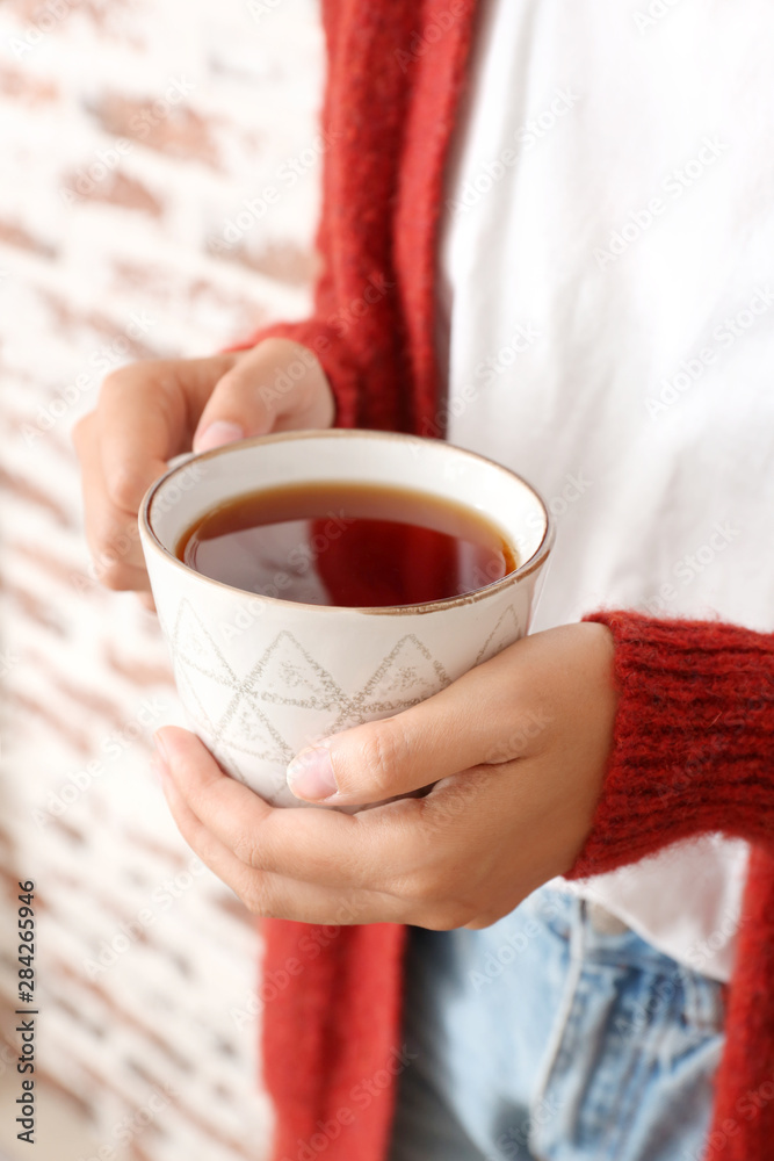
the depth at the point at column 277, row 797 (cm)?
Approximately 34.4 centimetres.
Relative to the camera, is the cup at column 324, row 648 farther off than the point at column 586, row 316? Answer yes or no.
No.
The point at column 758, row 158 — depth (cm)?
Approximately 38.0 centimetres.
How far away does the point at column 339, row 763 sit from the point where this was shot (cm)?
Approximately 31.6 centimetres.
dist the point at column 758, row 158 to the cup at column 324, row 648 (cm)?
Approximately 20.4 centimetres.
